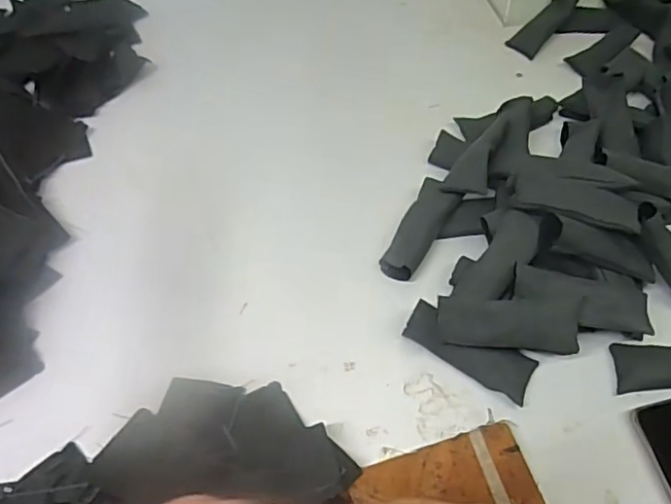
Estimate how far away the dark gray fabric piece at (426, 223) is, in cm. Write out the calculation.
Opposite edges: (441, 182), (387, 276)
True span ~ 9.6 cm
Apparent span = sqrt((441 - 387)**2 + (276 - 182)**2) = 108 px
Focal length ~ 580 px
Distance from the camera = focal length * true span / apparent span = 580 * 9.6 / 108 = 51.6 cm
